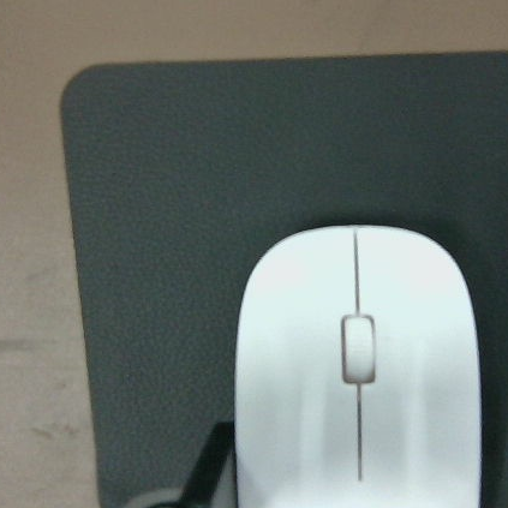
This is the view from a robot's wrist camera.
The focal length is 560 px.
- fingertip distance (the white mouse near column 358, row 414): 3.5 centimetres
